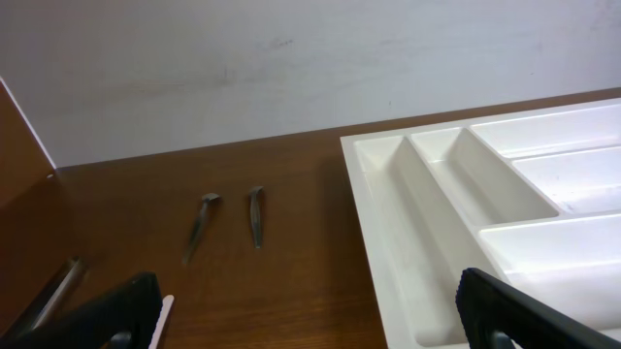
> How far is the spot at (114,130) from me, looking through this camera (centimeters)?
Around 62.3cm.
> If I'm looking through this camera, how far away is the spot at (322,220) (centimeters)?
Around 38.8cm.
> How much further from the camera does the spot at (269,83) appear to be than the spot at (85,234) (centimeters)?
Around 15.0cm.
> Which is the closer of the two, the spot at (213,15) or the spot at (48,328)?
The spot at (48,328).
